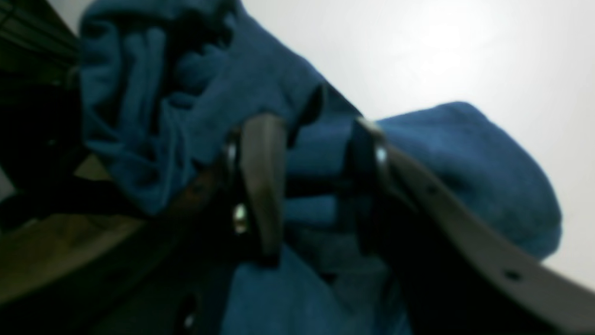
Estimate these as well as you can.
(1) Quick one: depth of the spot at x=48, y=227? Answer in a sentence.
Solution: The spot at x=48, y=227 lies at roughly 1.251 meters from the camera.
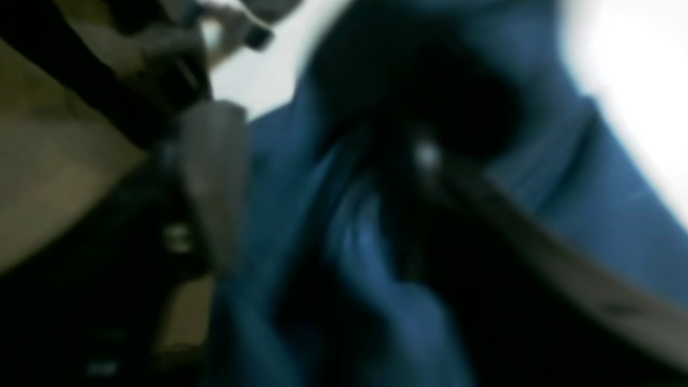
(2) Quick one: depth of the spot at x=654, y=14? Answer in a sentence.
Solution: The spot at x=654, y=14 lies at roughly 0.218 meters from the camera.
